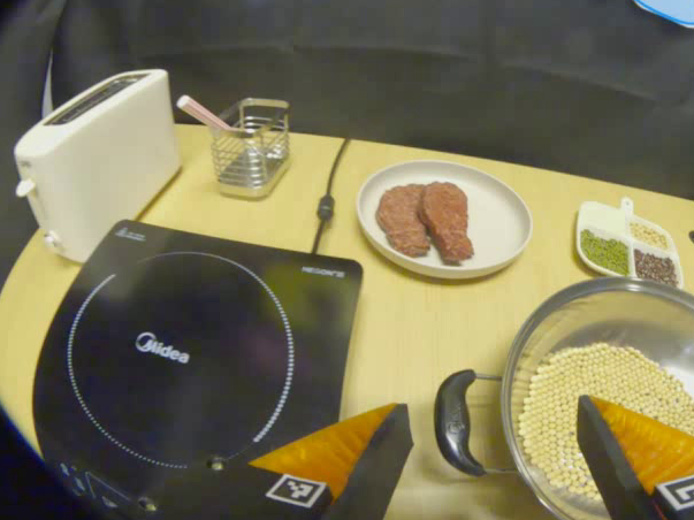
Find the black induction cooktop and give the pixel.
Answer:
(197, 345)
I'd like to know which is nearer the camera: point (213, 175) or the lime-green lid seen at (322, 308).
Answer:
Not in frame
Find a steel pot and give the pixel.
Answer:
(692, 329)
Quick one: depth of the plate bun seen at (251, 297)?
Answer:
No plate bun in view
